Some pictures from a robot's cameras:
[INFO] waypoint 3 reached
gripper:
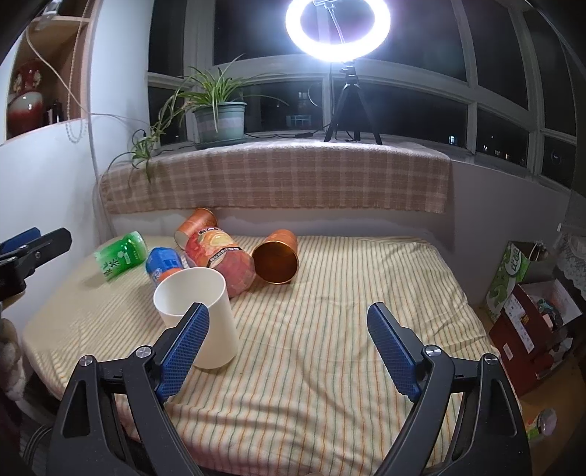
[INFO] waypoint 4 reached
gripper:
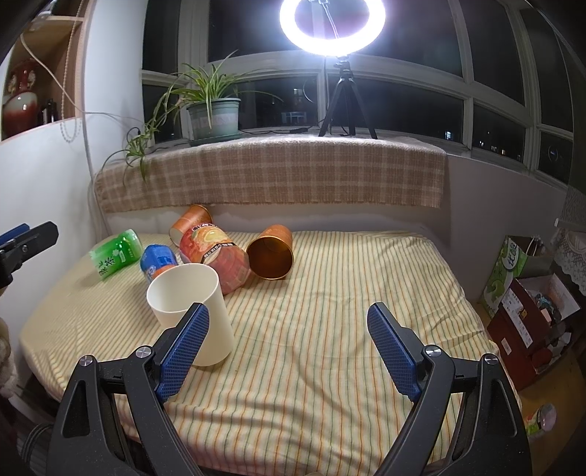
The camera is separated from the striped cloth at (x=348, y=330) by 0.25 meters.
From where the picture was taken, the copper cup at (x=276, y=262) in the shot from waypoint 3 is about 0.35 meters away.
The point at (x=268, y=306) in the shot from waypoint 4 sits 0.29 meters from the camera.
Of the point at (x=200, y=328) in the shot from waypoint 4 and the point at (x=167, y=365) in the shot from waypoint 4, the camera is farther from the point at (x=200, y=328) in the shot from waypoint 4.
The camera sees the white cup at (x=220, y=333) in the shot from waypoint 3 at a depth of 0.19 meters.
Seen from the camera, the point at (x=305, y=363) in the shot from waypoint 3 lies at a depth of 0.21 meters.
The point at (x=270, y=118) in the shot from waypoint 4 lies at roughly 1.08 meters from the camera.
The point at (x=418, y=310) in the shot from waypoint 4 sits 0.26 meters from the camera.
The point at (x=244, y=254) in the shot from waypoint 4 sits 0.31 meters from the camera.
